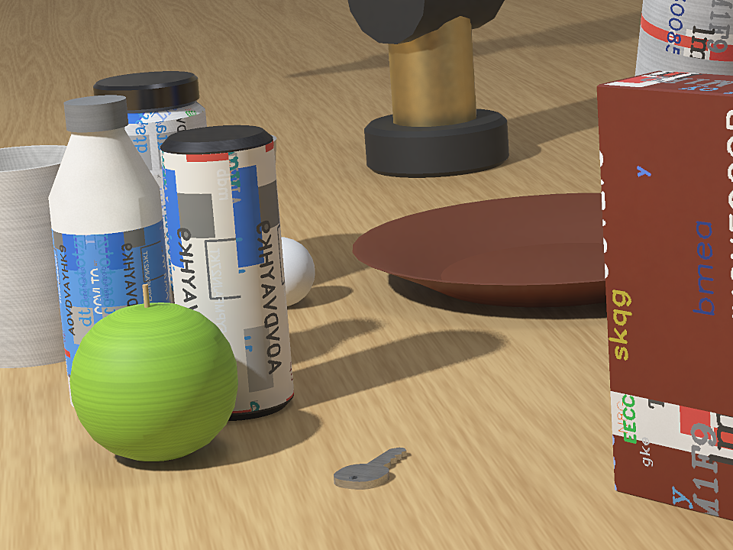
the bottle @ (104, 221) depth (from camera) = 3.3 feet
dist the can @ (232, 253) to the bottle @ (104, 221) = 0.2 feet
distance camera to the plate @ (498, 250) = 4.2 feet
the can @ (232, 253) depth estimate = 3.2 feet
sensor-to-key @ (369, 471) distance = 2.9 feet
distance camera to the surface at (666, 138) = 2.6 feet
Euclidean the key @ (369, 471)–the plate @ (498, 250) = 1.3 feet
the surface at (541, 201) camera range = 4.3 feet
